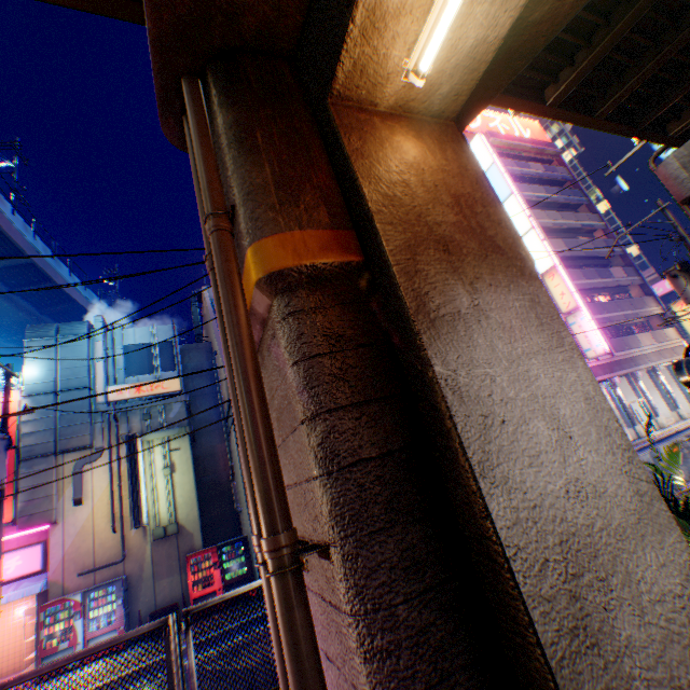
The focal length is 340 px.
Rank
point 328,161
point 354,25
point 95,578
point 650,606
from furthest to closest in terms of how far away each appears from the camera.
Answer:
point 95,578 > point 328,161 > point 354,25 > point 650,606

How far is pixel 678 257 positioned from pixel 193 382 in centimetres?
7691

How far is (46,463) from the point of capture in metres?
13.1

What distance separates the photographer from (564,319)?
24.6 metres

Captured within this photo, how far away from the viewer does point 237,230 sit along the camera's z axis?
3.19 meters

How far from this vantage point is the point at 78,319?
115 feet

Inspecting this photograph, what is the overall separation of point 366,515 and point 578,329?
2701 centimetres

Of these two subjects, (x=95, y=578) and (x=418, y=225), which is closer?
(x=418, y=225)

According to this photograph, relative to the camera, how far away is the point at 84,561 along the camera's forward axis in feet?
41.6

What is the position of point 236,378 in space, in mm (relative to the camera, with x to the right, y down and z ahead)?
(-823, 258, 2621)

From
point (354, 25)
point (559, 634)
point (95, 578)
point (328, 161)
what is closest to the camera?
point (559, 634)

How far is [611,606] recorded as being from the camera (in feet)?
6.57

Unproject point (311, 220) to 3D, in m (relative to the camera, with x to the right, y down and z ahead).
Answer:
(-0.29, -1.06, 2.95)

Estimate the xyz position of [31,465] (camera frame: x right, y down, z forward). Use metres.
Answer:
(-11.77, 4.52, 12.97)

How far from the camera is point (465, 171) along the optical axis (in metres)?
3.50

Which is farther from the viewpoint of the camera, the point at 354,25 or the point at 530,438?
the point at 354,25

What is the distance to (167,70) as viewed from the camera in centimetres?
369

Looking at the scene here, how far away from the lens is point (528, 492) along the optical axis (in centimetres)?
214

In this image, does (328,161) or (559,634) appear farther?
(328,161)

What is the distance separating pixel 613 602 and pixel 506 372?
4.76 ft

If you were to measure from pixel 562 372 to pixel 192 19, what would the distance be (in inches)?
180

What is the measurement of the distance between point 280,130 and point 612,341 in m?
30.6

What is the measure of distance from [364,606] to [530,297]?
263 centimetres
